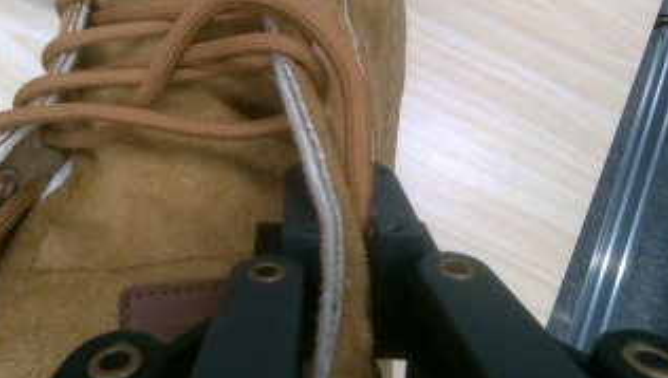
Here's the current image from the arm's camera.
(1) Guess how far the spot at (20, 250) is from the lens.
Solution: 12.2 cm
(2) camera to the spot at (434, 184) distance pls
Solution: 28.2 cm
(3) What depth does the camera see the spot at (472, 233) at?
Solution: 28.5 cm
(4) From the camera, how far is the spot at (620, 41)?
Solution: 30.6 cm
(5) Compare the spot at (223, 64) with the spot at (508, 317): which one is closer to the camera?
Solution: the spot at (508, 317)
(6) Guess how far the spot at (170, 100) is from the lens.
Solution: 13.5 cm
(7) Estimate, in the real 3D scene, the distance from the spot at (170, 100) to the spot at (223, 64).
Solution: 2.3 cm
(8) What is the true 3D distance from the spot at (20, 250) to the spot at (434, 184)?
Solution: 21.8 cm
